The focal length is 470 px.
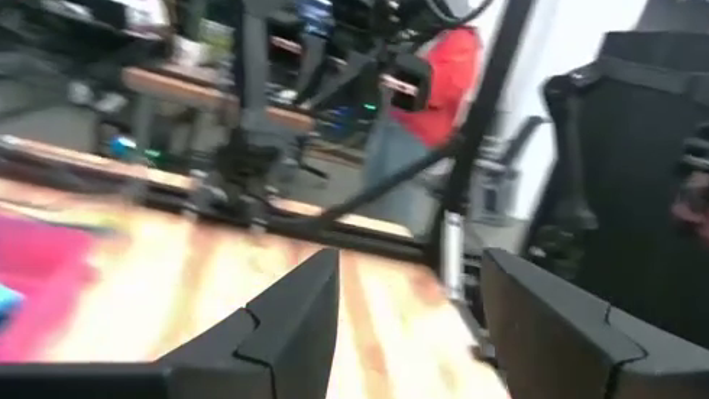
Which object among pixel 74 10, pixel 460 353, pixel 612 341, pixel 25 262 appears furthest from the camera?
pixel 74 10

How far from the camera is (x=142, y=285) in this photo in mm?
534

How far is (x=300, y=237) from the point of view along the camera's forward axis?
77.7 centimetres

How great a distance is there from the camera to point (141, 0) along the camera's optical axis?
371.0 centimetres

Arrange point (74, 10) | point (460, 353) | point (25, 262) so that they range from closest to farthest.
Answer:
point (25, 262), point (460, 353), point (74, 10)

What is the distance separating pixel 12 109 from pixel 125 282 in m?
3.737

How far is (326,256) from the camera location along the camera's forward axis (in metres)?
0.100

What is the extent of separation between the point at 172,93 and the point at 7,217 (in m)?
1.480

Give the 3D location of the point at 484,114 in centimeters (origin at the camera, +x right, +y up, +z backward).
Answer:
(20.8, 13.6, -74.3)

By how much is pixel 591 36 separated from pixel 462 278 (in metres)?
3.893

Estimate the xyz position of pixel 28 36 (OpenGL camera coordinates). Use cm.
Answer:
(-270.1, 135.0, -391.2)

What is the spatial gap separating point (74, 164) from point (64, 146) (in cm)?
271.3

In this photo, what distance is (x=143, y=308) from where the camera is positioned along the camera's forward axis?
49.6 cm

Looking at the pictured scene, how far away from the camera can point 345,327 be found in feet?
1.857

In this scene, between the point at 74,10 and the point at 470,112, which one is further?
the point at 74,10

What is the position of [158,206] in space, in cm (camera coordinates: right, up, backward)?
(-30.1, -1.0, -73.1)

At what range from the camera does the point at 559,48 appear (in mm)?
3943

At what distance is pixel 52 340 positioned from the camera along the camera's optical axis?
418 mm

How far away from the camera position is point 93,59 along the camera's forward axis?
12.968 feet

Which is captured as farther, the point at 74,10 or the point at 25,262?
the point at 74,10

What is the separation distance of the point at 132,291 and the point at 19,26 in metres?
4.465

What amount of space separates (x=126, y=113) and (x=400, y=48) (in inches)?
92.49

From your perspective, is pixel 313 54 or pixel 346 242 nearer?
pixel 313 54
